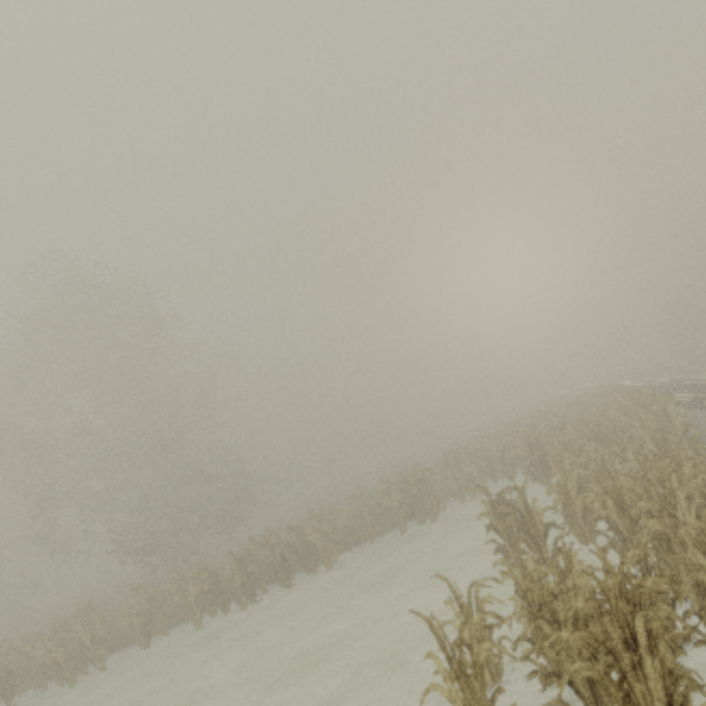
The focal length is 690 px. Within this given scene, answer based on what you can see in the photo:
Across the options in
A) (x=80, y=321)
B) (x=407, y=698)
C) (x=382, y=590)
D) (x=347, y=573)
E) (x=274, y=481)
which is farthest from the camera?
(x=274, y=481)

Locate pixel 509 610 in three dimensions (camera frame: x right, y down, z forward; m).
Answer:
(2.68, 4.55, 11.67)

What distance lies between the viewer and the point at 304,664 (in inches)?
507

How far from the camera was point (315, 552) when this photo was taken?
22.9 meters

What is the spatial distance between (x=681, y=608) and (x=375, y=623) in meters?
6.58

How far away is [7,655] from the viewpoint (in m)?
20.7

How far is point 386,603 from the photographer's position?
49.8 feet

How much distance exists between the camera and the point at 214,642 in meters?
17.9

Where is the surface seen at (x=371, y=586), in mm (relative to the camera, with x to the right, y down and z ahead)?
(441, 6223, 17460)

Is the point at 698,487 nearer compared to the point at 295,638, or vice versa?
the point at 698,487

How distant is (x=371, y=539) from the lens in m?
23.7

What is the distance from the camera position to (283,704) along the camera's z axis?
36.1 feet

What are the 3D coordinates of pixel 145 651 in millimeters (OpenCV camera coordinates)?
(-6456, 9335, 20106)

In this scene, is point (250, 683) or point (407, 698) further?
point (250, 683)

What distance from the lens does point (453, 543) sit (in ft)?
62.3

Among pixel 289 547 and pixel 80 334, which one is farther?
pixel 80 334

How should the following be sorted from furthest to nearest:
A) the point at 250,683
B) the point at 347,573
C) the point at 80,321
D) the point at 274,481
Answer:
the point at 274,481 > the point at 80,321 > the point at 347,573 > the point at 250,683

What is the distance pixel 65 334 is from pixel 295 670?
30095 mm

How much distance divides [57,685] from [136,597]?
353 centimetres
